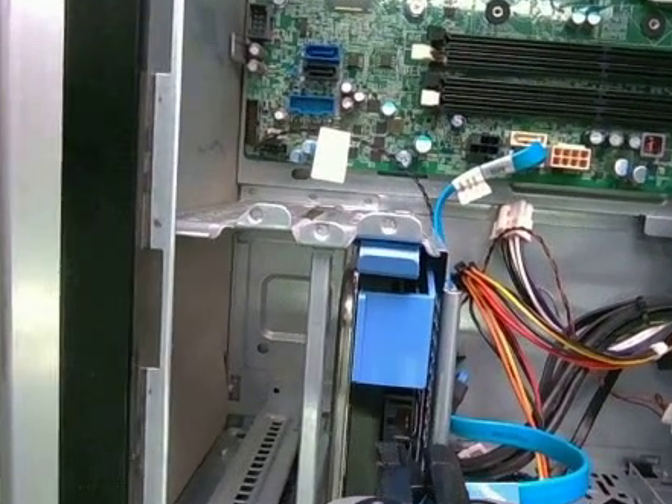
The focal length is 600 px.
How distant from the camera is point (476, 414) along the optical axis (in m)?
0.326

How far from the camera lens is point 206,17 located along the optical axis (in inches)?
9.49

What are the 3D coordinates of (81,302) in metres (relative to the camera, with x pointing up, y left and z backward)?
(-0.013, 0.064, -0.157)

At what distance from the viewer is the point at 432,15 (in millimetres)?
288

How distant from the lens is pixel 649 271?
306 millimetres

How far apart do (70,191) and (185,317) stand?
0.362 feet

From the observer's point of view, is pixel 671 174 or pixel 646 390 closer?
pixel 671 174

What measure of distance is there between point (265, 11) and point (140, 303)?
18.4 cm

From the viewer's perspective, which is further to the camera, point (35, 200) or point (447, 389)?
point (35, 200)

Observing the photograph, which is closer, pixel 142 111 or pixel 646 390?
pixel 142 111

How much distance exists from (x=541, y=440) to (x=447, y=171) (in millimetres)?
146

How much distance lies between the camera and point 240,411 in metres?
0.337

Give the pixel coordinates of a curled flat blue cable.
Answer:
(569,486)

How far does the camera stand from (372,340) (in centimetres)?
16.8

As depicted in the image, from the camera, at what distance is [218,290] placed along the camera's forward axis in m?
0.305

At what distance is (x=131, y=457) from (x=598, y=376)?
0.249 m

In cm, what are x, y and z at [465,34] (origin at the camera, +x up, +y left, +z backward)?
(10.6, -6.3, -28.7)

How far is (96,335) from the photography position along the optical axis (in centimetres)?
15.8
